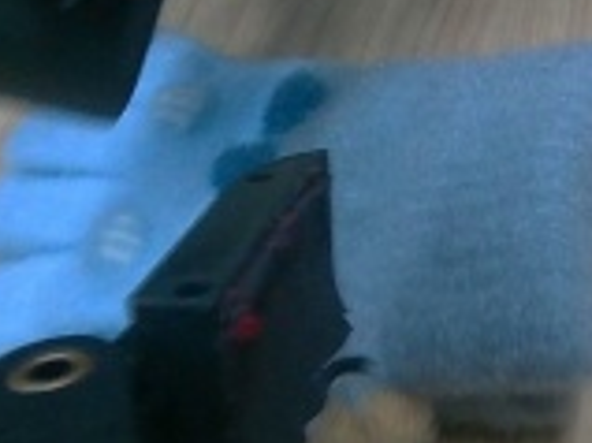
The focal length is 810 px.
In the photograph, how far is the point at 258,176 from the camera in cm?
9.8

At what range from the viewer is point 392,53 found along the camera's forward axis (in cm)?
18.5

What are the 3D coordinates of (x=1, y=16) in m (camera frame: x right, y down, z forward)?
(-0.035, -0.025, 0.108)

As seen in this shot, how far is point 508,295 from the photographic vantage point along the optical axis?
12.1 centimetres

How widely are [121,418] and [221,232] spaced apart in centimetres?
2.3

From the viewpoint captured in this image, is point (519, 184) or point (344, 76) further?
point (344, 76)

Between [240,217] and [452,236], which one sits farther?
[452,236]

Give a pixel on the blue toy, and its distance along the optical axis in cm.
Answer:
[448, 243], 12.8 cm

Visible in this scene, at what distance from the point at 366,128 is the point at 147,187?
45 mm

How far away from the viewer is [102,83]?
4.58 inches

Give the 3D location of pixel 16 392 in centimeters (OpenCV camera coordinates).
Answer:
(-2.2, 1.4, 7.3)

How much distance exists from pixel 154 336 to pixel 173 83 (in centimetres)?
10.2

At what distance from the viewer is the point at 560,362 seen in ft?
0.377

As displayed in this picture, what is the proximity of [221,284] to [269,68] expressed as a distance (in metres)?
0.093

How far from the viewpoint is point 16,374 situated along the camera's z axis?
0.076m

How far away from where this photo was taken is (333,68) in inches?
6.14

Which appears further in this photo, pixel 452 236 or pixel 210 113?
pixel 210 113

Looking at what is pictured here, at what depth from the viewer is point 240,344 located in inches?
2.99
